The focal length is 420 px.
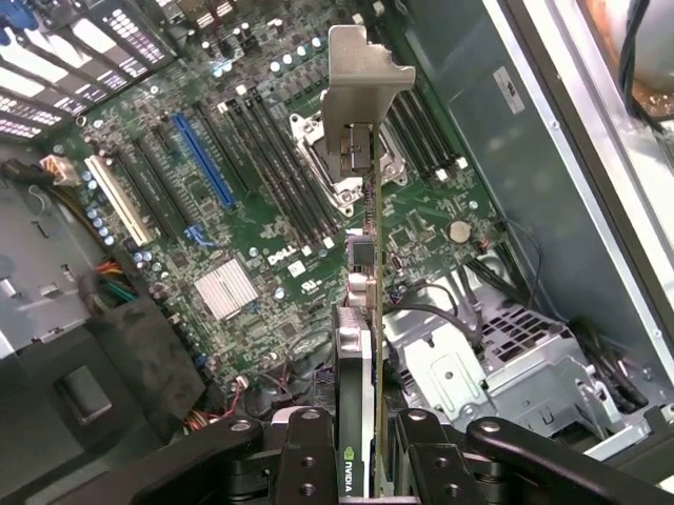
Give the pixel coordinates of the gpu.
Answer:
[371, 263]

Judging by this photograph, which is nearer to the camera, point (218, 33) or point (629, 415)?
point (629, 415)

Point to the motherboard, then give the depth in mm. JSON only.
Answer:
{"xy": [263, 188], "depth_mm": 370}

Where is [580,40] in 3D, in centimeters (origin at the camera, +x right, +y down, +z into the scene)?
(22.7, -20.1, 37.9)

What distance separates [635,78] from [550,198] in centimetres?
19.0

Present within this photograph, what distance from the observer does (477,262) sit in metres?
0.395

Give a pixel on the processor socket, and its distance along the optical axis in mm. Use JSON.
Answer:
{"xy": [330, 177], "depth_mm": 368}

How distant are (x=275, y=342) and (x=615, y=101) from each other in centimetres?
39.2

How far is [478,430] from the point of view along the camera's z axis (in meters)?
0.097

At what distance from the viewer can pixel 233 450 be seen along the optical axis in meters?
0.091

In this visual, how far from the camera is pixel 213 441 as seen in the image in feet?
0.301

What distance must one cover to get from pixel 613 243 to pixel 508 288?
16.4cm

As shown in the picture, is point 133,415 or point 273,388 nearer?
point 133,415

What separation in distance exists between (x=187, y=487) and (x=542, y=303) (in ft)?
1.219

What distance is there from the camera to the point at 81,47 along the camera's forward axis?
280mm

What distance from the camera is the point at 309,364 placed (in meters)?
0.390

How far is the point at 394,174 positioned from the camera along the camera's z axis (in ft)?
1.211

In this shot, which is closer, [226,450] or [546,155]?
[226,450]

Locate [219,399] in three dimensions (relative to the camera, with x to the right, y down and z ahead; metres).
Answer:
(-0.107, 0.130, 0.378)

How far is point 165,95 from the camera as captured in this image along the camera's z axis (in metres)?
0.360
